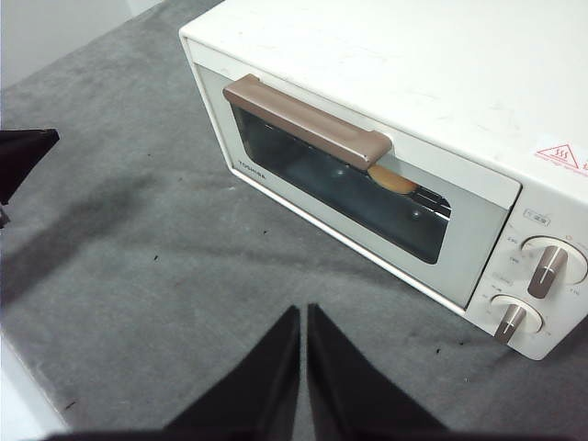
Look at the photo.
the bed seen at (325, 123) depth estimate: not in this picture
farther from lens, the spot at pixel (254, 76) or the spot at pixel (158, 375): the spot at pixel (158, 375)
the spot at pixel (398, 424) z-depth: 7 cm
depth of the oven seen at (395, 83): 28 cm
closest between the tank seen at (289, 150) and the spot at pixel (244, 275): not in this picture
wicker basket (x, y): not in view
